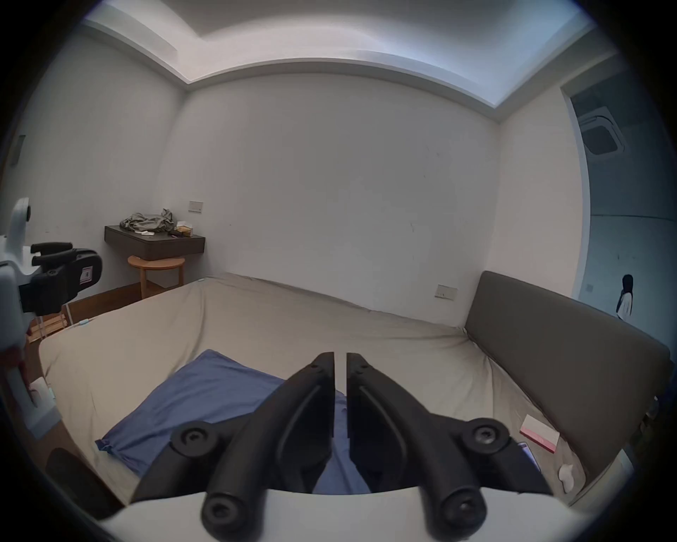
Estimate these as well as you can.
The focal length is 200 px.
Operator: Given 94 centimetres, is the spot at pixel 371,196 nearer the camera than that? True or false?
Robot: false
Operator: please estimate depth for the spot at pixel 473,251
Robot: Its depth is about 132 centimetres.
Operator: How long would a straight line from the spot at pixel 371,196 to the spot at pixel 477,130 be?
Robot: Straight line: 116 centimetres.
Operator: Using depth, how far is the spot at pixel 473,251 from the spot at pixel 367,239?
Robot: ~84 centimetres
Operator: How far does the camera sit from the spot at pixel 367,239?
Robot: Estimated at 139 centimetres.
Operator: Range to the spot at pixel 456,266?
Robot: About 135 centimetres from the camera.
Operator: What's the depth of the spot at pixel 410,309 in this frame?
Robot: Approximately 144 centimetres.
